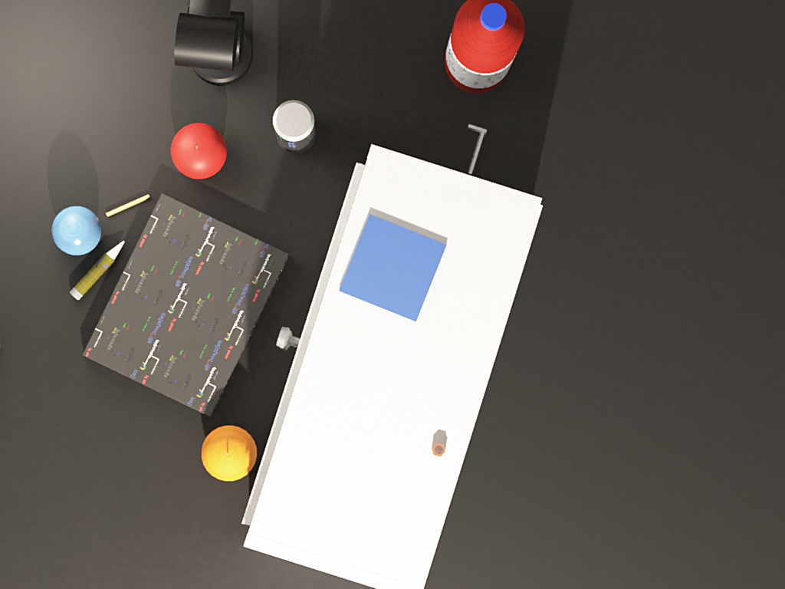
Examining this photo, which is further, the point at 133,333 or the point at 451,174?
the point at 133,333

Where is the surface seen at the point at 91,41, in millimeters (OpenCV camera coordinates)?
(-407, -343, 2710)

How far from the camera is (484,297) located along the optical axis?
8.192 ft

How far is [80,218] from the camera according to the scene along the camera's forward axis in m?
2.634

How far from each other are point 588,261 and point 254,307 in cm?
45.5

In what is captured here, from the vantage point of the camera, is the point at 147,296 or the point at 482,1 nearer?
the point at 482,1

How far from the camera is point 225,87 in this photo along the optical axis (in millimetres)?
2710

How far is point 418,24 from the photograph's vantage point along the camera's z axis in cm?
272.2

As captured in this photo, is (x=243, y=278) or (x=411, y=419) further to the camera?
(x=243, y=278)

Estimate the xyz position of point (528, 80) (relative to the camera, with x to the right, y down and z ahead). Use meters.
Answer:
(0.185, -0.291, 2.721)

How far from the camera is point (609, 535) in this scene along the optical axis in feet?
8.814

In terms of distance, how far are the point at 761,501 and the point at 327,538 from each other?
61.8 cm

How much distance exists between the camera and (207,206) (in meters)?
2.700

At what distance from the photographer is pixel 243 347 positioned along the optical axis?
8.754ft

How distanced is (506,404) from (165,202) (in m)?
0.531

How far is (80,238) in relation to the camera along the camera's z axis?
2.632m

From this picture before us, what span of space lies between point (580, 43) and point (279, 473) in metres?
0.732
